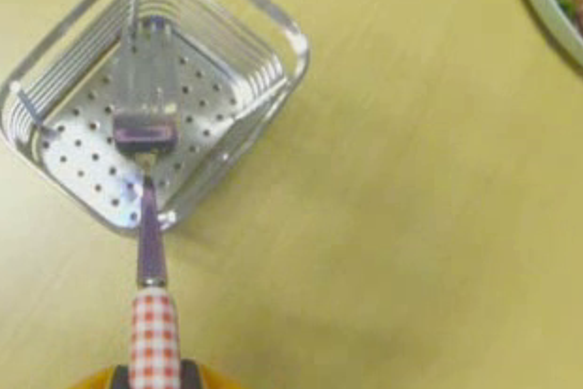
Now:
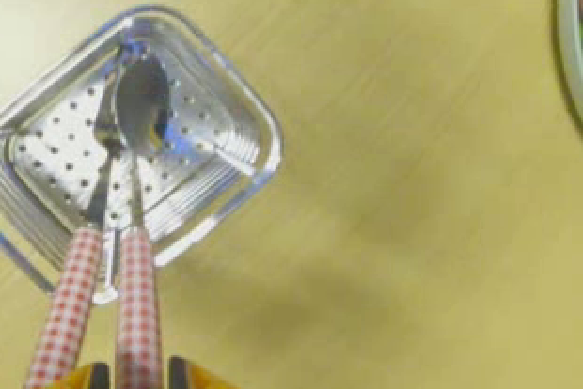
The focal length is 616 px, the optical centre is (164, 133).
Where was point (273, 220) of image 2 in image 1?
[306, 186]
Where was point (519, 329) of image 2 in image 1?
[571, 265]
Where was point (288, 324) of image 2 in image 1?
[347, 293]
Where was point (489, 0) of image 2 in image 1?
out of view
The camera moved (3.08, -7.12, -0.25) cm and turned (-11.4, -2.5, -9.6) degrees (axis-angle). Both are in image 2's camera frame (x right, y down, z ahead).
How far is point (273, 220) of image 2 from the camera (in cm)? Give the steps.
Match in image 1: (306, 186)
Lens distortion: too large to triangulate
Depth: about 32.3 cm
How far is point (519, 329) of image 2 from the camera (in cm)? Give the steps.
Match in image 1: (571, 265)
Lens distortion: too large to triangulate
Depth: about 33.7 cm
